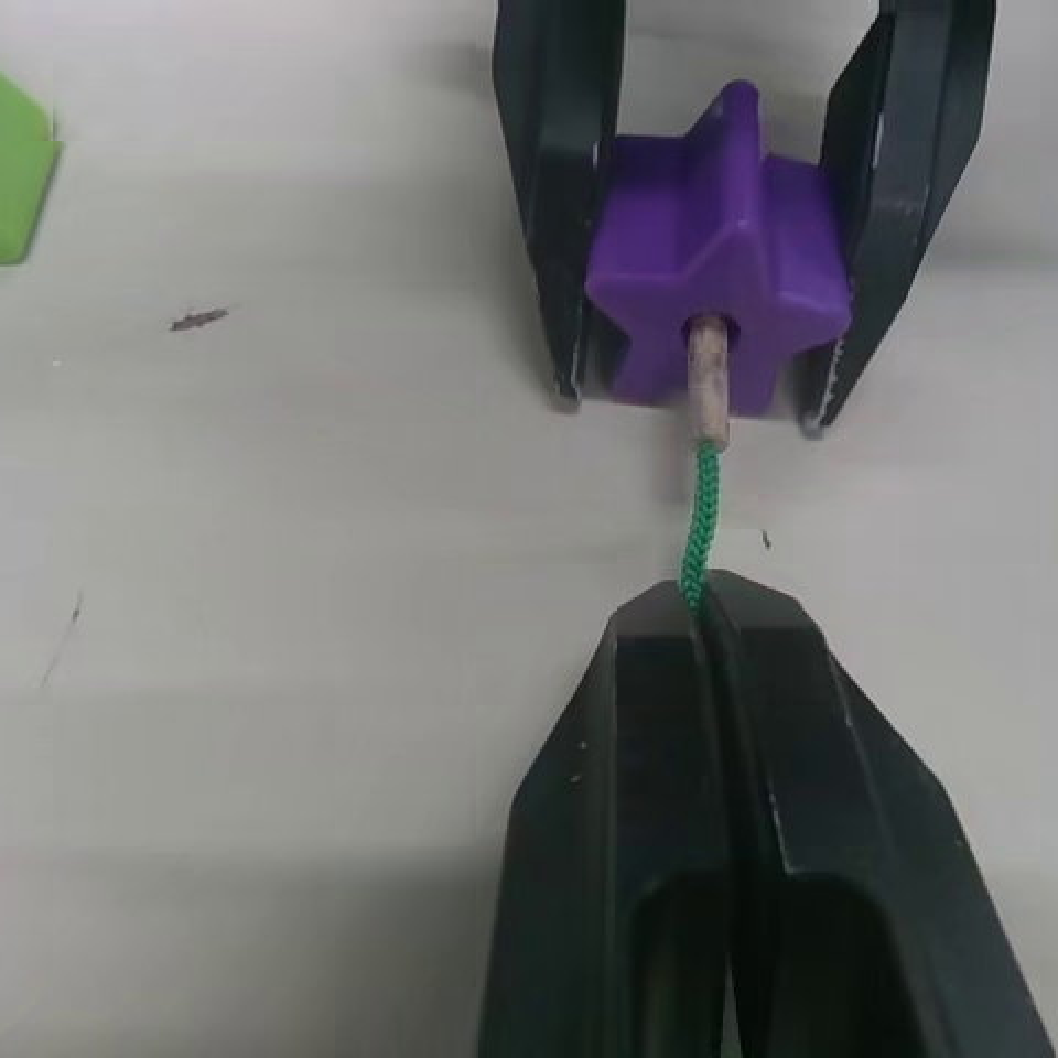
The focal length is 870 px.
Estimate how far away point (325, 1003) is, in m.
0.076
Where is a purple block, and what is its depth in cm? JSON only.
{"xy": [721, 274], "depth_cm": 9.5}
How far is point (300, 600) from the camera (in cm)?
9.5
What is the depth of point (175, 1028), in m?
0.074
